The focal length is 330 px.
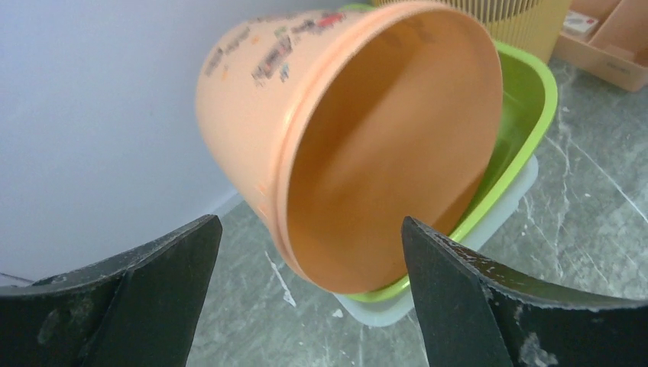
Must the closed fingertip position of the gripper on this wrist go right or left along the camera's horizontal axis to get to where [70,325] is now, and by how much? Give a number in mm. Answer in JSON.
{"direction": "left", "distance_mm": 43}

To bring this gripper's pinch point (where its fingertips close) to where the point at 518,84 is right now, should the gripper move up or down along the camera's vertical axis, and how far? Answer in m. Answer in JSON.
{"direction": "up", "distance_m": 0.109}

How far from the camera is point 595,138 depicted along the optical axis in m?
0.444

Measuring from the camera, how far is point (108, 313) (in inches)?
2.93

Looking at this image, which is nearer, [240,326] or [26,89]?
[26,89]

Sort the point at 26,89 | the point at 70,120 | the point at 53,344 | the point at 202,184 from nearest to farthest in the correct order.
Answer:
the point at 53,344 → the point at 26,89 → the point at 70,120 → the point at 202,184

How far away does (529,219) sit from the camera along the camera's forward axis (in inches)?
16.62

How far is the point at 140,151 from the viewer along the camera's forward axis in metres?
0.472

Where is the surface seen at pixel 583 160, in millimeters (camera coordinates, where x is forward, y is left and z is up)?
(435, -347, 34)

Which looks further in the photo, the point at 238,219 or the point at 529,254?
the point at 238,219

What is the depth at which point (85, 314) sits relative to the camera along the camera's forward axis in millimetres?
68

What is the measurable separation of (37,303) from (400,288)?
261mm

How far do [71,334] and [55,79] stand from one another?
0.419m

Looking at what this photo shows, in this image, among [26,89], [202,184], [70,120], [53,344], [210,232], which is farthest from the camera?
[202,184]

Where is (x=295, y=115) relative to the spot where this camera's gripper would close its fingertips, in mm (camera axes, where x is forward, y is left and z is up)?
(0, 6, 49)

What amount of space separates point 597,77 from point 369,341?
50.6 cm

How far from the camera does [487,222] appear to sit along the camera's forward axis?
0.330m

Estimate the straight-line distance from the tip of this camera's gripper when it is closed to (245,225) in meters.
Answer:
0.443

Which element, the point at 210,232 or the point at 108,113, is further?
the point at 108,113

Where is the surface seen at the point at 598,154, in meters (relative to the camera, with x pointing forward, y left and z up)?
(0.431, -0.365, 0.041)

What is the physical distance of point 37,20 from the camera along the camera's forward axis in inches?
12.90

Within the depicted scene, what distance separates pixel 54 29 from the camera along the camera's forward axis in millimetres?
339

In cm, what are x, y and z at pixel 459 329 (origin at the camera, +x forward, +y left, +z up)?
(8.9, -3.7, -3.9)

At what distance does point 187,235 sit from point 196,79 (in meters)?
0.391

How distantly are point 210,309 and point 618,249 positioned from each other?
1.795 ft

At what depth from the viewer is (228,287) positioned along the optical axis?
0.522 m

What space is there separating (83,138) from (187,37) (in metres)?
0.186
